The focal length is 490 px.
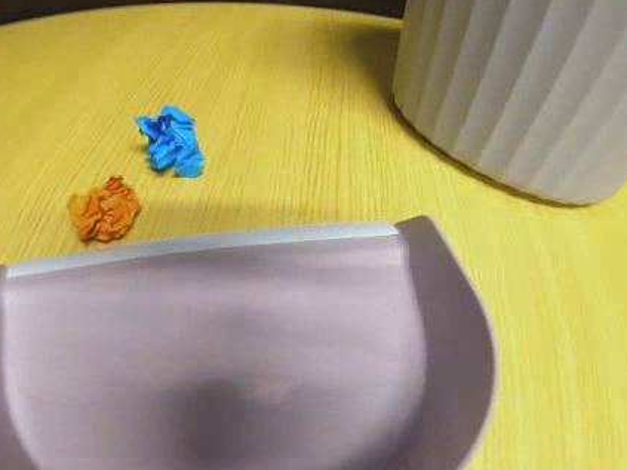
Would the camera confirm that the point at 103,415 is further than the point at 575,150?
No

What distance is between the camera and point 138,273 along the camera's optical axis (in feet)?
0.60

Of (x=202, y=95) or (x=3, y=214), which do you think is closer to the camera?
(x=3, y=214)

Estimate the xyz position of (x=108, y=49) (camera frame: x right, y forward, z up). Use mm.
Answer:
(-175, 387, 211)

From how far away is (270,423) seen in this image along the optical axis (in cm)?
15.7

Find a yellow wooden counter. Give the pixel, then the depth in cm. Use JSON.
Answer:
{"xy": [601, 411], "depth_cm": 18.9}

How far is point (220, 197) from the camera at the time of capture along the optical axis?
0.826ft

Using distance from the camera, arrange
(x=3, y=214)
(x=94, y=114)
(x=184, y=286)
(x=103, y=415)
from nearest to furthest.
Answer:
1. (x=103, y=415)
2. (x=184, y=286)
3. (x=3, y=214)
4. (x=94, y=114)

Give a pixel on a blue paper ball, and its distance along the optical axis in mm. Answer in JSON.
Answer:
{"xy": [171, 141], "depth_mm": 252}

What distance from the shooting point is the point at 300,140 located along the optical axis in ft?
0.98

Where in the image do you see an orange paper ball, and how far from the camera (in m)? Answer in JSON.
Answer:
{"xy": [104, 211], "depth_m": 0.220}

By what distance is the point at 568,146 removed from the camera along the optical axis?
25.4cm

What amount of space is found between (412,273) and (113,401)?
0.443ft

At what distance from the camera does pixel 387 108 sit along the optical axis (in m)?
0.34

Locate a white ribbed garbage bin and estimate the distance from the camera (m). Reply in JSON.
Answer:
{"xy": [556, 55], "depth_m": 0.215}

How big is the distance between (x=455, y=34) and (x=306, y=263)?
7.41 inches

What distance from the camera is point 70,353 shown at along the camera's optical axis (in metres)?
0.16

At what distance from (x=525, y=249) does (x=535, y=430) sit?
4.71 inches

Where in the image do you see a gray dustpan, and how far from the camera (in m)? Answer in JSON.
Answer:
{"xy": [215, 381], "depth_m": 0.165}

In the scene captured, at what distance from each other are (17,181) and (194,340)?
0.18 m

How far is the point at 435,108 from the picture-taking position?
30.0 cm

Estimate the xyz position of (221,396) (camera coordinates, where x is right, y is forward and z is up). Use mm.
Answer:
(-33, 162, -67)
